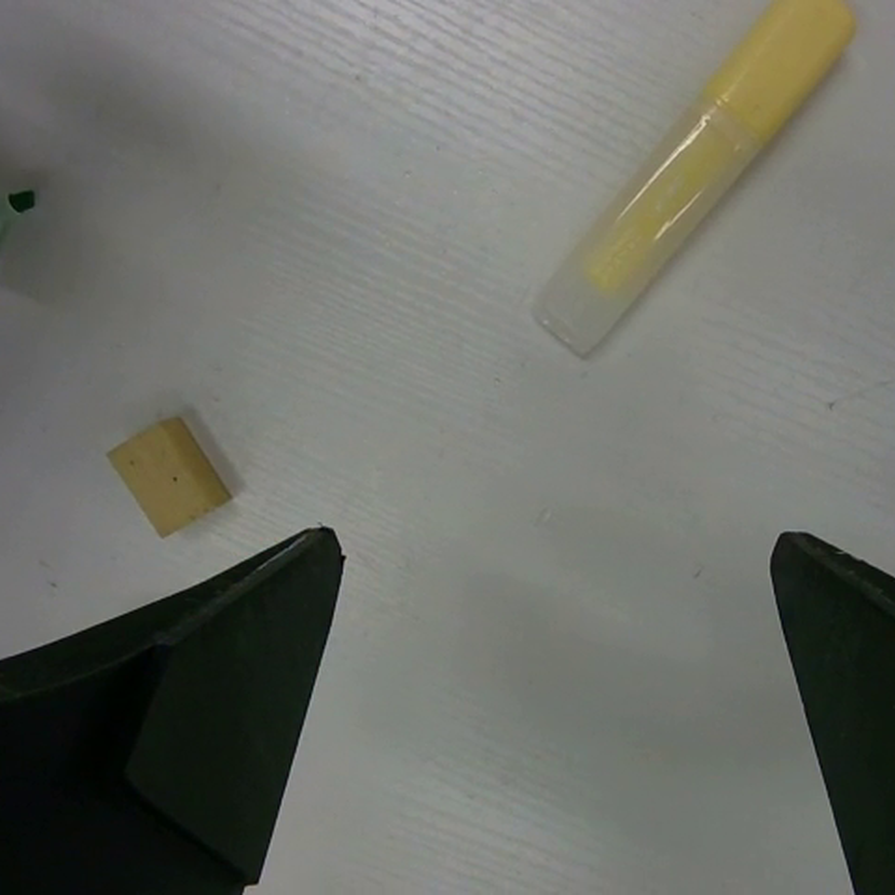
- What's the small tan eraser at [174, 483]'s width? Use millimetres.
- 24 millimetres
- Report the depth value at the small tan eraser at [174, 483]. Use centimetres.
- 22.7 centimetres
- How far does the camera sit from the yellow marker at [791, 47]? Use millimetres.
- 194 millimetres
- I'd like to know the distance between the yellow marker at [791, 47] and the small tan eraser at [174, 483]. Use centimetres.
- 21.9 centimetres
